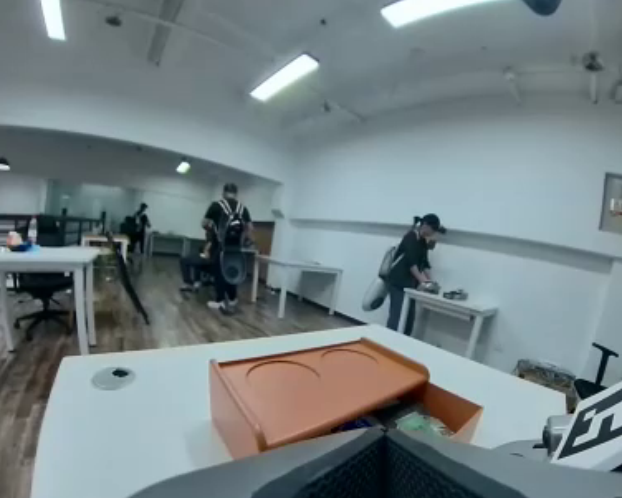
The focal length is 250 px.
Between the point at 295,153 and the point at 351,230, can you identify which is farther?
the point at 295,153

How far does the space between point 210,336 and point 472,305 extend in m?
2.501

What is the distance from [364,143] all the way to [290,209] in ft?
6.225

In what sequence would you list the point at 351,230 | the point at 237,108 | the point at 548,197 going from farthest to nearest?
the point at 237,108, the point at 351,230, the point at 548,197

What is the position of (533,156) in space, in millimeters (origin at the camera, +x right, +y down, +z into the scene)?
(2086, -1070, 1874)

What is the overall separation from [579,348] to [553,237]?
3.595ft

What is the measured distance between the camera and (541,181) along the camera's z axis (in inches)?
70.44

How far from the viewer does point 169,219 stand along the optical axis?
559.9cm

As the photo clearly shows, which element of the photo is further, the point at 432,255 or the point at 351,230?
the point at 351,230

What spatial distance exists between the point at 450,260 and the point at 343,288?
5.612ft

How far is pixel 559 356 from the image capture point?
55.73 inches

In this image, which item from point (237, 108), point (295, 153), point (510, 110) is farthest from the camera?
point (295, 153)

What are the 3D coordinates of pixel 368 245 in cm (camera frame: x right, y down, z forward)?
(78.4, -6.1, 347.5)

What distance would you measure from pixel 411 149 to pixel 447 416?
11.076 feet

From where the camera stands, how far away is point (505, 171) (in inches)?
82.48

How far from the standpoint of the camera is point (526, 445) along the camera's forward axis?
111mm

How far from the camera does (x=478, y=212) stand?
7.468 feet

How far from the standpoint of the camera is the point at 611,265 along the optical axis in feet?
3.973

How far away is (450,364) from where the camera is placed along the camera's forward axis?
49.3cm

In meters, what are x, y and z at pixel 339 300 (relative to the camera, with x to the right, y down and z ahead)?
(0.424, 0.771, 3.755)

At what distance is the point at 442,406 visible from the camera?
0.245 meters

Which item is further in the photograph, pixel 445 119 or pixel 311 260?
pixel 311 260

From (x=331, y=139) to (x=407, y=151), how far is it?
1589 mm
